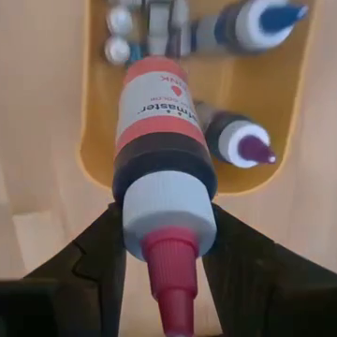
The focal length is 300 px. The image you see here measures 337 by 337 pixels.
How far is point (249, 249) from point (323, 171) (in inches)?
11.61

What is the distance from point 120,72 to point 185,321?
0.725 feet

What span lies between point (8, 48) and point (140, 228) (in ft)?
0.72

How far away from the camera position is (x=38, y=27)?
227 mm

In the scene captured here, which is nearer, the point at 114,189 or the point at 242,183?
the point at 114,189

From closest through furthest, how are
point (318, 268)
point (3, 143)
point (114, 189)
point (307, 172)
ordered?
point (318, 268)
point (114, 189)
point (3, 143)
point (307, 172)

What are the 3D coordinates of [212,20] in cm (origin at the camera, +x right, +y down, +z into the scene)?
(3.0, -10.5, 21.8)

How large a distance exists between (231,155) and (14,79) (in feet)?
0.59

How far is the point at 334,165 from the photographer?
1.094 feet

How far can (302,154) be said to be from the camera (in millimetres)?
320

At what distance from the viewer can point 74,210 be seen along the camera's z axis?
28.0 centimetres

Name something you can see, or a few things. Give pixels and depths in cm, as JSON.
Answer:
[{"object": "red-tipped food coloring bottle", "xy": [163, 149], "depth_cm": 9.0}, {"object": "tray", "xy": [266, 94], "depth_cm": 24.0}]

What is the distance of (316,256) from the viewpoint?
1.203ft

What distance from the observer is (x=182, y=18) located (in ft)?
0.77

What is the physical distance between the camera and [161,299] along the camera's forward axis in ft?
0.23

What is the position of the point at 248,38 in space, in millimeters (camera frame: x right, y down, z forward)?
(45, -74, 179)

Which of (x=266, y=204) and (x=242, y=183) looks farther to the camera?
(x=266, y=204)

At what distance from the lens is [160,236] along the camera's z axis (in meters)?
0.08
